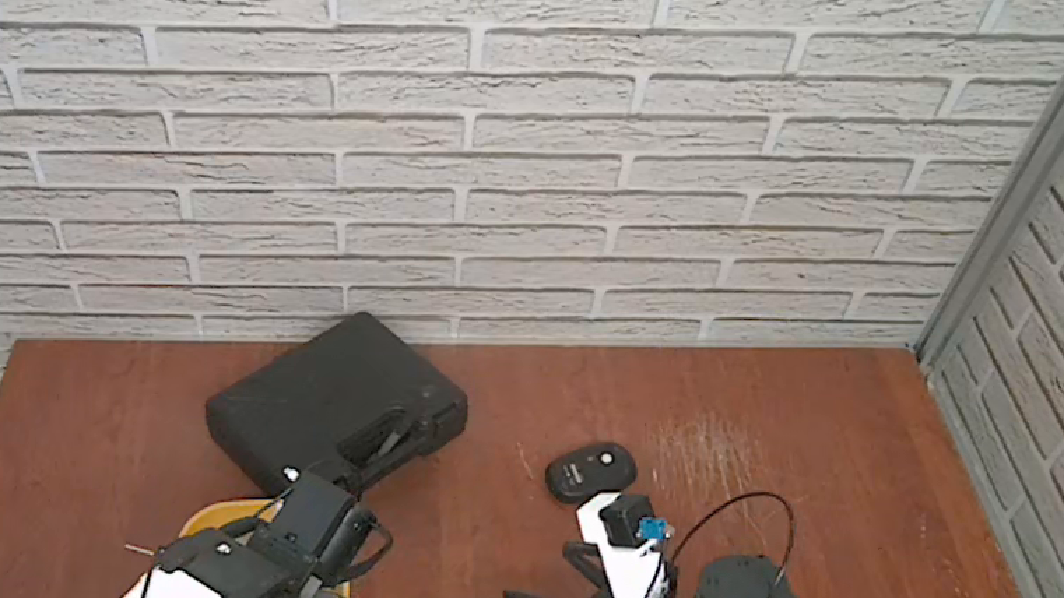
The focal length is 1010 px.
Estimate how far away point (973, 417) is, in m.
1.19
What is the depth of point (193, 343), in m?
1.25
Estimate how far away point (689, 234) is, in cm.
114.7
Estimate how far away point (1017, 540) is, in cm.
110.9
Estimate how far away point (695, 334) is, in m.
1.26
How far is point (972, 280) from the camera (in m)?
1.15
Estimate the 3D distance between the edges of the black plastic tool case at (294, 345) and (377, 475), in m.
0.20
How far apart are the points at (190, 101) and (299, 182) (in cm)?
13.9
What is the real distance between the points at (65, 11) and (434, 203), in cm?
41.4
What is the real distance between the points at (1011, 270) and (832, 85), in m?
0.32
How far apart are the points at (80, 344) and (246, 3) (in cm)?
48.8
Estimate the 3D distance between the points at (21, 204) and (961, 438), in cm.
112.2
